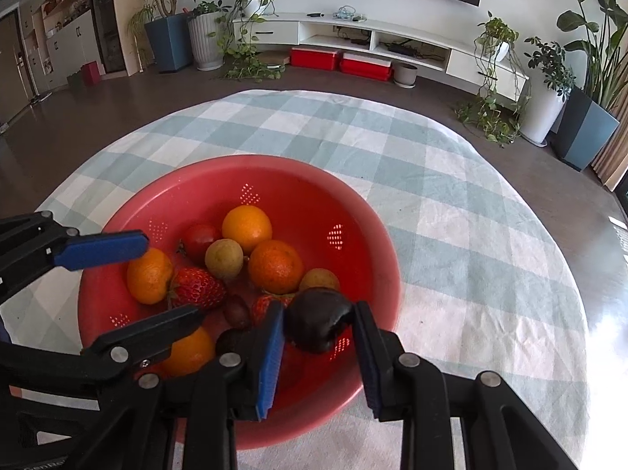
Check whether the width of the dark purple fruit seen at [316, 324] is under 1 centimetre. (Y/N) N.
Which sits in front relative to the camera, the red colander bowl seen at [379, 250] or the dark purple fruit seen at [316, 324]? The dark purple fruit.
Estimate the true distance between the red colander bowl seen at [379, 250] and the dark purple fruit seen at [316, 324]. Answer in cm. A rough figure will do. ~7 centimetres.
